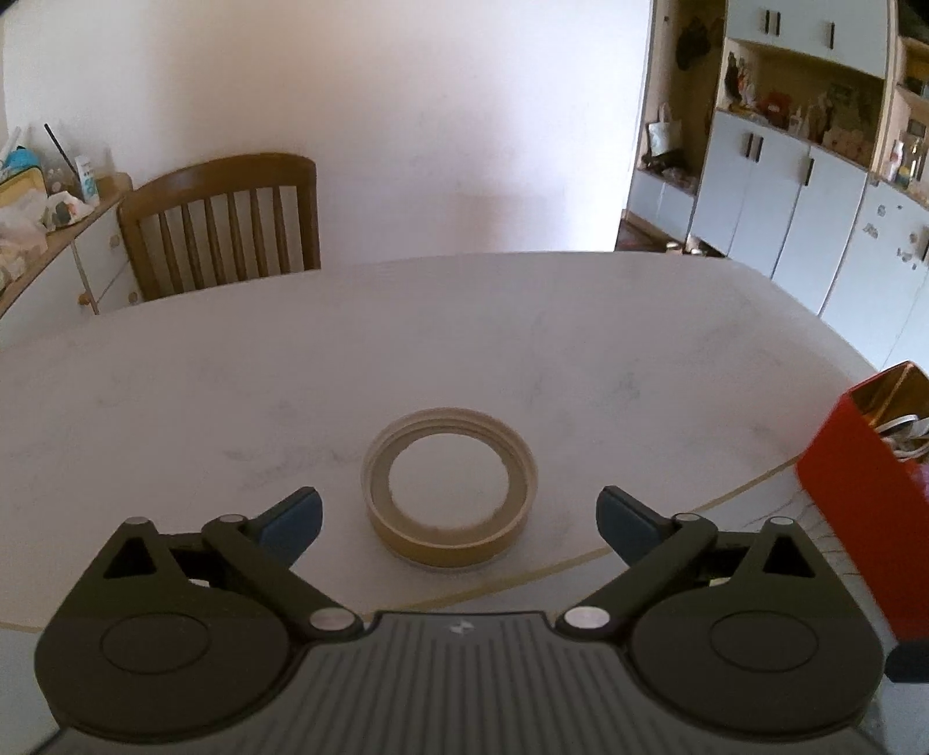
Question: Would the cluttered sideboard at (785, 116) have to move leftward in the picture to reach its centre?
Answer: Yes.

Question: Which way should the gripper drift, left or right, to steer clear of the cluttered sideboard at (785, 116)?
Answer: Left.

